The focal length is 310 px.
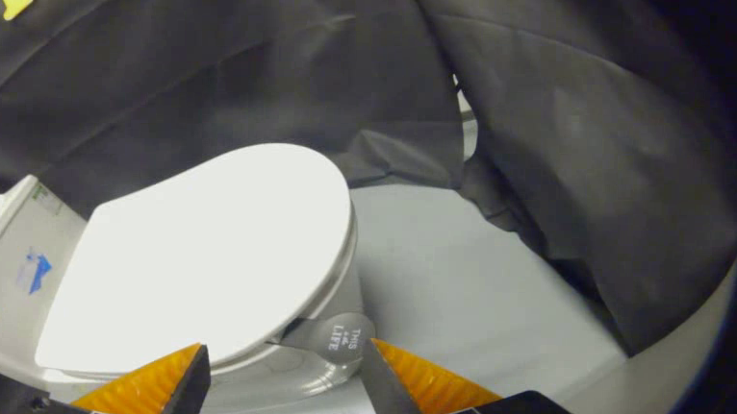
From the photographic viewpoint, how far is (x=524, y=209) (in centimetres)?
74.4

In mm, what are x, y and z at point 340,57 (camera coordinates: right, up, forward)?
(-55, 518, 830)

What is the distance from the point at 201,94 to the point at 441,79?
0.710 metres

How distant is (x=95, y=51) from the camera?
0.499 meters

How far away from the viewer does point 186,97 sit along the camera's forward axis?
2.483ft

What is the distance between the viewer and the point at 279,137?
3.188ft

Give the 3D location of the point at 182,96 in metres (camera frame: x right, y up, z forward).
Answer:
(-0.526, 0.398, 0.748)

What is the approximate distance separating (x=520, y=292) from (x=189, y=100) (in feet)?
3.513

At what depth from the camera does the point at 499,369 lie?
495 mm

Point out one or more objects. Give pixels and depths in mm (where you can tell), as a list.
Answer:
- cistern (0,271)
- bowl (280,373)
- pale floor (480,301): 637 mm

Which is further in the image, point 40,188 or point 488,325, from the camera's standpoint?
point 488,325

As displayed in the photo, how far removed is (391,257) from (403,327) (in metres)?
0.219

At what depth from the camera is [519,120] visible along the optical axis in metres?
0.609

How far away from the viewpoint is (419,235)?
2.719 feet

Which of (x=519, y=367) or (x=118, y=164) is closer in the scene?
(x=519, y=367)

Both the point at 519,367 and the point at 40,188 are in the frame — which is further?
the point at 519,367

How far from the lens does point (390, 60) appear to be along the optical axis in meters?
0.815

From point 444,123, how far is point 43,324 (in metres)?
1.104
